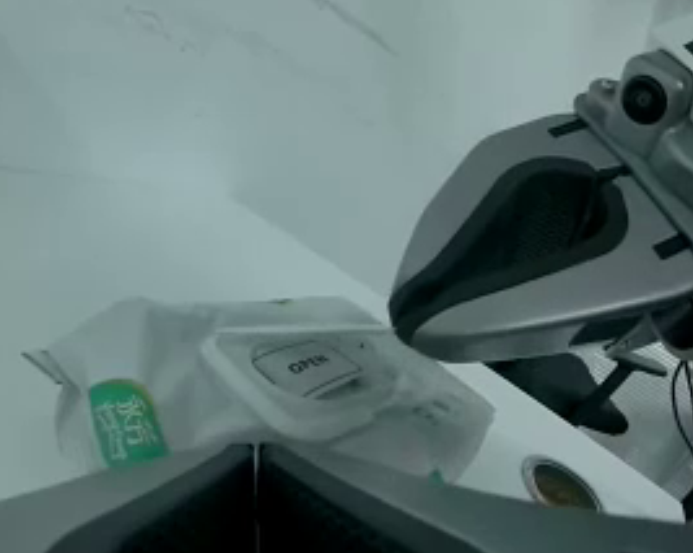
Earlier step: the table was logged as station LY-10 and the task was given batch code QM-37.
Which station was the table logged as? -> LY-10
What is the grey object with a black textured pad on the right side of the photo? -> A robot gripper
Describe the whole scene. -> A soft white pack with a plastic flip lid and a green label lies on a white surface. A grey and black robot gripper reaches in from the right, and the dark jaws of another gripper show along the bottom edge. A round hole is visible in the surface near the lower right.
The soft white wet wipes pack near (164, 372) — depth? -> ~5 inches.
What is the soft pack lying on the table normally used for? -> Wiping and cleaning things
